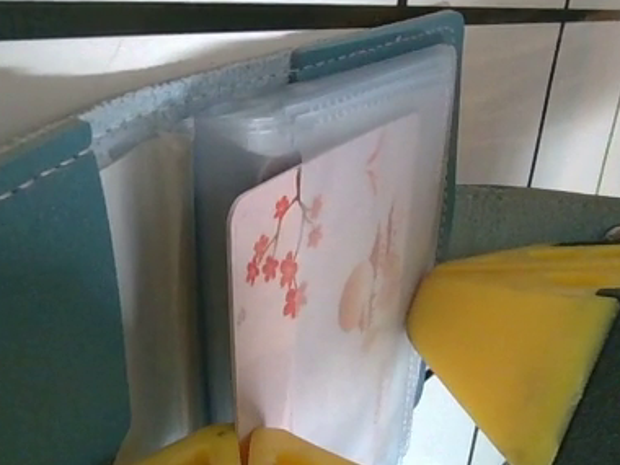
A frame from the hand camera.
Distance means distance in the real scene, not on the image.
distance between the spot at pixel <392, 147> and the spot at pixel <615, 336>	4.7 cm
farther of the spot at pixel <13, 336> and the spot at pixel <392, 147>	the spot at pixel <392, 147>
the spot at pixel <203, 382> camera range	10.1 cm
depth reading for the spot at pixel <310, 141>	8.9 cm
distance from the spot at pixel <310, 141> to the spot at pixel <346, 160>	1.1 cm
